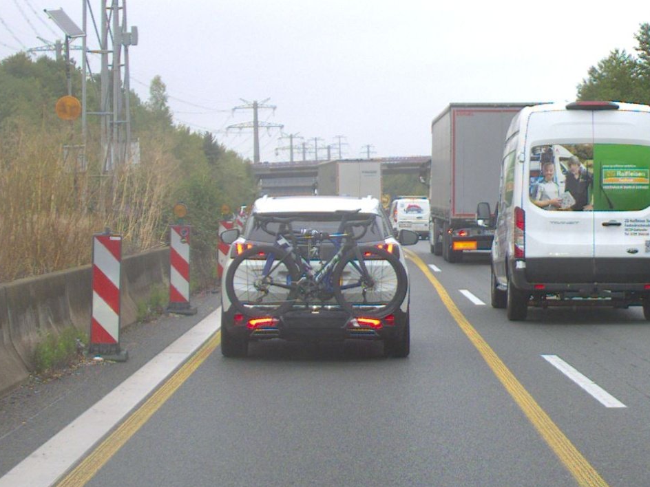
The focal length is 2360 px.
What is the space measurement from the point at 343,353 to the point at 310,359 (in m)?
0.32

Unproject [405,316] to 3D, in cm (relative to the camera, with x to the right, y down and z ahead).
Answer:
(73, 66, 2153)

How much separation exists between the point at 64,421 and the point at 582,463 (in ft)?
13.6

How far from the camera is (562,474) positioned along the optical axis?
13.2 metres

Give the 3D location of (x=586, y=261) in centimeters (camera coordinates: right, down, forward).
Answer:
(318, 21, 2867)

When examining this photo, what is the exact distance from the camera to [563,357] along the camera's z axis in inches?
907

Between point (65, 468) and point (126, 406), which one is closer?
point (65, 468)

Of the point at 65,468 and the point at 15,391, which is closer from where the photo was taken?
the point at 65,468

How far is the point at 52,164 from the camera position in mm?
27516

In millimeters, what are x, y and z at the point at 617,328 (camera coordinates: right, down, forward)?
(3496, 1010, 28109)

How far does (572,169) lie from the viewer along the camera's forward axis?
28.8 meters

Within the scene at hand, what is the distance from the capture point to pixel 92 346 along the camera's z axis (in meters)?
21.6

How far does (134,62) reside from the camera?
3796 centimetres

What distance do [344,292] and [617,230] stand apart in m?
8.15

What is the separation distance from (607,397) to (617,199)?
1067cm

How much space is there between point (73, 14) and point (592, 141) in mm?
8376

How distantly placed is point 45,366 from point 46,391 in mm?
770

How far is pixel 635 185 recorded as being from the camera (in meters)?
28.8

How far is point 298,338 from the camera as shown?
21.1 m

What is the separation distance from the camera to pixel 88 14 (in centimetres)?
3342
